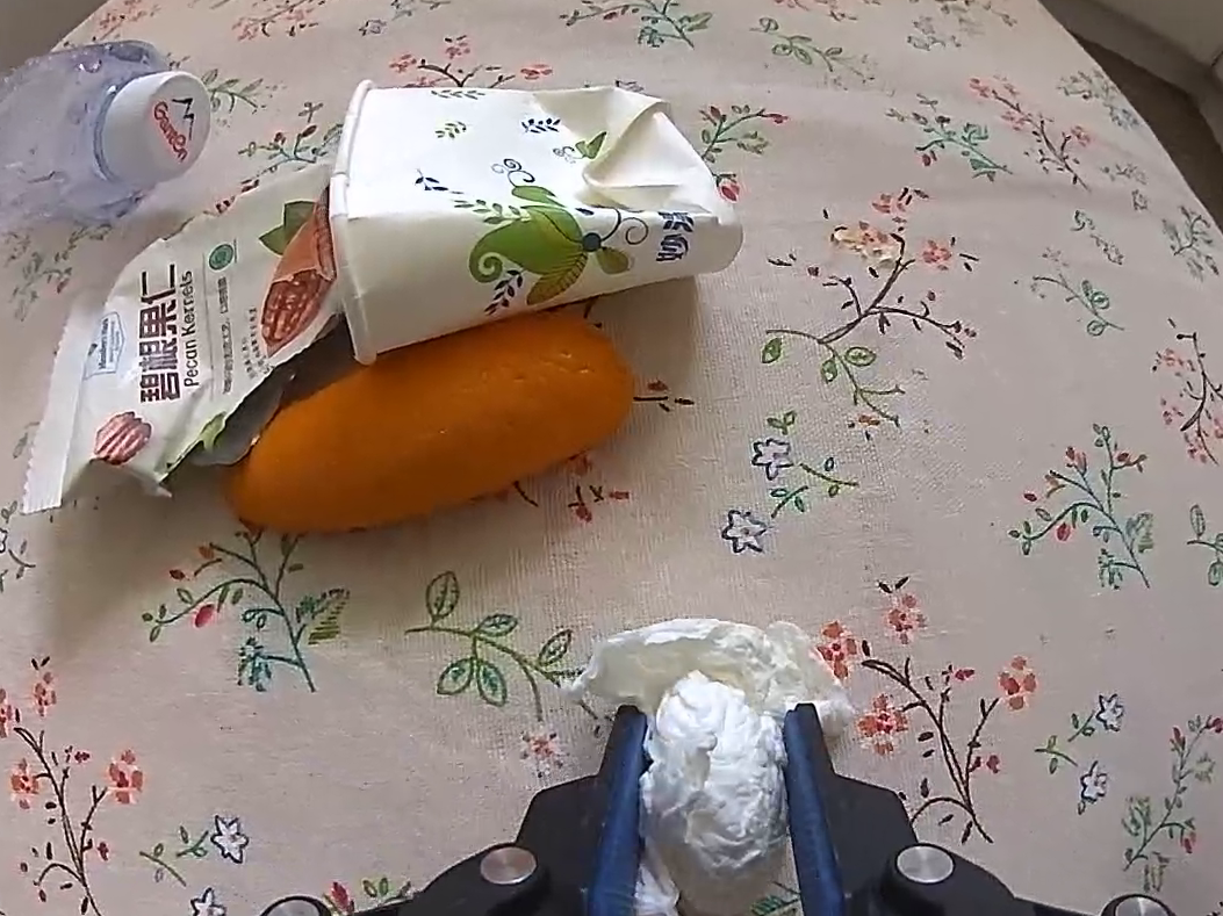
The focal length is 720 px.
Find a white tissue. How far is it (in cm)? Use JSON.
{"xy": [714, 686], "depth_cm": 12.0}
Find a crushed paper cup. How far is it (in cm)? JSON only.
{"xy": [469, 203], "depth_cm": 10.9}
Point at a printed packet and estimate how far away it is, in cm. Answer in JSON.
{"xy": [237, 293], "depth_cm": 13.1}
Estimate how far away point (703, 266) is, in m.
0.14
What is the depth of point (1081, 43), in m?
0.71
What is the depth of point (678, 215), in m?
0.12
